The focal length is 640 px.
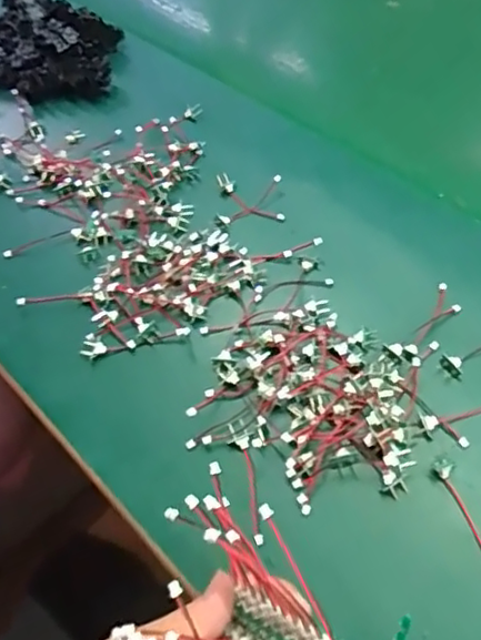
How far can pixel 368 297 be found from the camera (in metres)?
0.42

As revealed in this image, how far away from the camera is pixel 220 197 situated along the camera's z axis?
49.5 cm

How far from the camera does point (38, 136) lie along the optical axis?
550 millimetres

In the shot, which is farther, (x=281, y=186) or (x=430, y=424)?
(x=281, y=186)

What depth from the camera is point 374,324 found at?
1.351ft

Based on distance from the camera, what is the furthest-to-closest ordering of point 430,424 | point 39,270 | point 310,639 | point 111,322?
point 39,270 > point 111,322 > point 430,424 > point 310,639

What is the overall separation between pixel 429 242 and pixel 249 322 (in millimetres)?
142

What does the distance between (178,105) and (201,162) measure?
0.234 feet

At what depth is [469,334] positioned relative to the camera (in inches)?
15.77

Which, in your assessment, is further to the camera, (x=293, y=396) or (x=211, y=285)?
(x=211, y=285)

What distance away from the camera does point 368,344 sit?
40.5 cm

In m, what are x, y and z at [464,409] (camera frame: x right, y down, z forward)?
(0.131, 0.051, 0.380)

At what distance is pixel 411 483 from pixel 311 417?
64 millimetres

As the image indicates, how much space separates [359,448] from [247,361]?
87mm

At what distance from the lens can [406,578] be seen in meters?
0.34

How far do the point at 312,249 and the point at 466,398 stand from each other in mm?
141

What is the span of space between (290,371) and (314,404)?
0.087 feet

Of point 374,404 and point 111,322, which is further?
point 111,322

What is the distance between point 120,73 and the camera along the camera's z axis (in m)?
0.59

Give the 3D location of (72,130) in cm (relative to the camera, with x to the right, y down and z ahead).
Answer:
(-14.8, -16.8, 55.2)

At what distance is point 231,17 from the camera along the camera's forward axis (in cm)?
142.3

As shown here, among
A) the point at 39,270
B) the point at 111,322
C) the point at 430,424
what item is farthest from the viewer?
the point at 39,270

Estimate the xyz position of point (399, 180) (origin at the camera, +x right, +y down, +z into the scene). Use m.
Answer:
(0.129, -0.113, 0.502)
